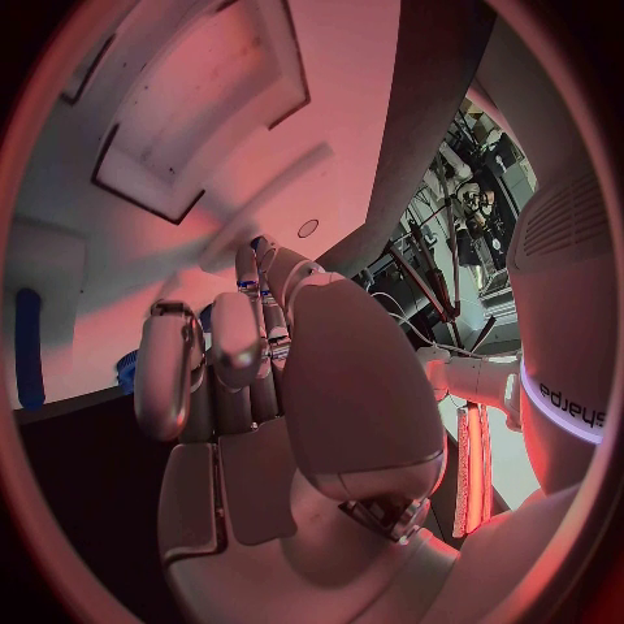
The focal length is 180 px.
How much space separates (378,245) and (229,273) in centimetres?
43.4

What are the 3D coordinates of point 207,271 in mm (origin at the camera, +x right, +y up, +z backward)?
(-78, 25, -123)

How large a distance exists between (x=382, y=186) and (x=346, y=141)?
11.8cm

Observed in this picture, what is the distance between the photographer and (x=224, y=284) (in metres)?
0.155

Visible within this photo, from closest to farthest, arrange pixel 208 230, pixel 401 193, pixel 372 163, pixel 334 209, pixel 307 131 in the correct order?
1. pixel 307 131
2. pixel 208 230
3. pixel 372 163
4. pixel 334 209
5. pixel 401 193

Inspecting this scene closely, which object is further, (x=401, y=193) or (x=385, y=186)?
(x=401, y=193)

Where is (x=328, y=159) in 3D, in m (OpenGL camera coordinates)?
(0.015, 0.084, -0.104)

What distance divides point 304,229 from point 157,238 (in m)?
0.124

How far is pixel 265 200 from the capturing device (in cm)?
10.2

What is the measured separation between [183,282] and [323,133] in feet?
0.430

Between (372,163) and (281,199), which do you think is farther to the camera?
(372,163)

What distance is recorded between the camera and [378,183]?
0.581 feet

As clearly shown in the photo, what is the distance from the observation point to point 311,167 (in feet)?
0.333

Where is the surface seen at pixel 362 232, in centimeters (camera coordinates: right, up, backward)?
(9.7, 11.1, -28.8)

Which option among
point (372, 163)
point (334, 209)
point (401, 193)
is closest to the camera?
point (372, 163)

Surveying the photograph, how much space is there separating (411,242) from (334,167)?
31.49 inches

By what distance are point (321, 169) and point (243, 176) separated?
0.186 feet

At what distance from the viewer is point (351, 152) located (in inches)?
4.32

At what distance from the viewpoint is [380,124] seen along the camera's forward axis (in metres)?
0.096

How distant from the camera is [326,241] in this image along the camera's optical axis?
224mm

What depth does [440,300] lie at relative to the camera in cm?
61.6

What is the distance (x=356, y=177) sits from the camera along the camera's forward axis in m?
0.141

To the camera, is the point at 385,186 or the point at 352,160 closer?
the point at 352,160
